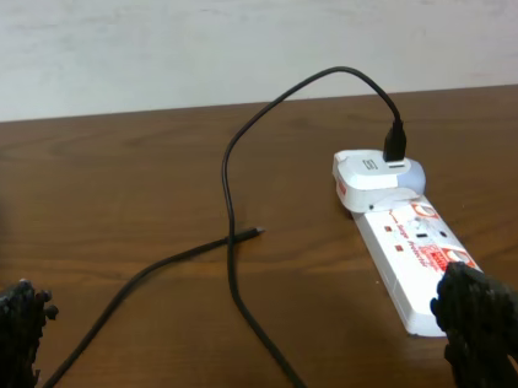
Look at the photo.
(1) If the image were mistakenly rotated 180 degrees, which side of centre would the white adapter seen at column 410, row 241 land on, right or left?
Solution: left
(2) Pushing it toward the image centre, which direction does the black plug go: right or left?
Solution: left
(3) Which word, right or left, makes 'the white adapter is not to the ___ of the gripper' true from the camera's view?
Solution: left
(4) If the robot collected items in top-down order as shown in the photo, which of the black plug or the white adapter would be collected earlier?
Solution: the black plug
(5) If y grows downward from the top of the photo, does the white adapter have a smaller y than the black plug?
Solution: no
